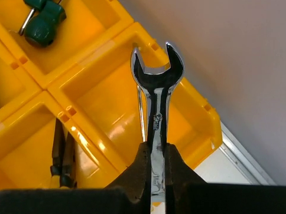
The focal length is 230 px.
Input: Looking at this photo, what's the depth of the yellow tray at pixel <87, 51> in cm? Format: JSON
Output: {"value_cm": 24.8}
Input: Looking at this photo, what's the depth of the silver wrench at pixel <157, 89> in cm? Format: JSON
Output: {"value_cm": 11.4}
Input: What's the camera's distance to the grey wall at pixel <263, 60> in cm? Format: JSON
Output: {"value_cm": 20.3}
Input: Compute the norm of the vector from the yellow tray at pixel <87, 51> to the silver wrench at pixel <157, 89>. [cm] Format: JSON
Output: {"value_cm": 15.7}
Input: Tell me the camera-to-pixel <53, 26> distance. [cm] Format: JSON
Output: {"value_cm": 30.0}
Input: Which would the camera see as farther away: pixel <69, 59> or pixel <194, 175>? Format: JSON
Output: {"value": "pixel <69, 59>"}
